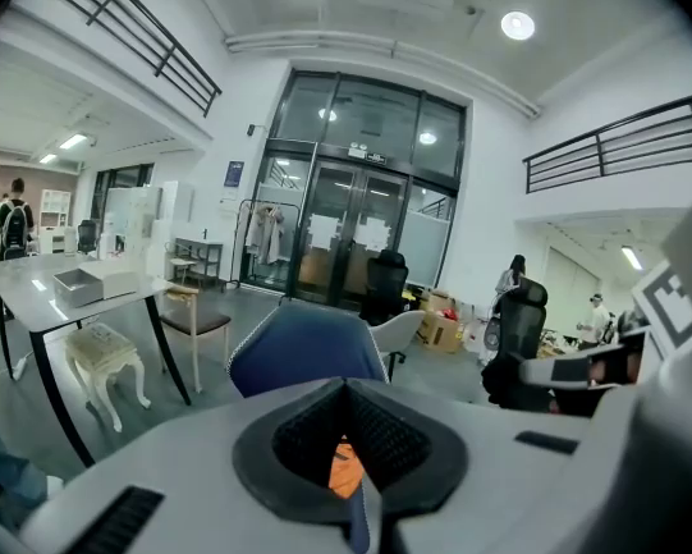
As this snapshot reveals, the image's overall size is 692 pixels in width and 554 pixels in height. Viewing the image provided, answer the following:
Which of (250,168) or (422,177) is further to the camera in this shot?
(422,177)

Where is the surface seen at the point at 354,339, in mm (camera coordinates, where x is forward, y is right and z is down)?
(553, 27, 185)

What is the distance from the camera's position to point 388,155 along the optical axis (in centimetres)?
311.4

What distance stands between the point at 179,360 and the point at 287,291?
211.5 centimetres

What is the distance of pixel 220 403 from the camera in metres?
0.907

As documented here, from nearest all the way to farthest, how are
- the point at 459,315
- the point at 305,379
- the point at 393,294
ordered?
the point at 305,379, the point at 393,294, the point at 459,315

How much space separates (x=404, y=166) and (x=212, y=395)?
3.855m

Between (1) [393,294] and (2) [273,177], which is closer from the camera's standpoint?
(1) [393,294]

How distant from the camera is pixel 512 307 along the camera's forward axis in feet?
3.626

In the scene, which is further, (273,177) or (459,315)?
(273,177)

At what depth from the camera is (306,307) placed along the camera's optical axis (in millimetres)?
559

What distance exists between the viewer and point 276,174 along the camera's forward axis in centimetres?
313.4

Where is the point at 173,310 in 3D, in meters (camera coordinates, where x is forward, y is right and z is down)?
(1.021, -1.155, 0.214)

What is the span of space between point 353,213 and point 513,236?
2.986 m

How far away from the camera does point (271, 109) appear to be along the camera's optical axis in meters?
2.747

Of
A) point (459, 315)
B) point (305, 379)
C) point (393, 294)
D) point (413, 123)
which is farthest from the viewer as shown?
point (413, 123)

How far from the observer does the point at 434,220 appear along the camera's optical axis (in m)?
3.256

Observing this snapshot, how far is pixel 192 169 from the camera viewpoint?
8.962 feet

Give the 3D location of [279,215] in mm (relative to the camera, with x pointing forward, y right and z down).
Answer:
(2778, -1002, -938)

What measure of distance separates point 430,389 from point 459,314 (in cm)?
155.9

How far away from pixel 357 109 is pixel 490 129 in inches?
101.73

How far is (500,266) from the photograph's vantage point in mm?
2966

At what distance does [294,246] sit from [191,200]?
7.033 ft
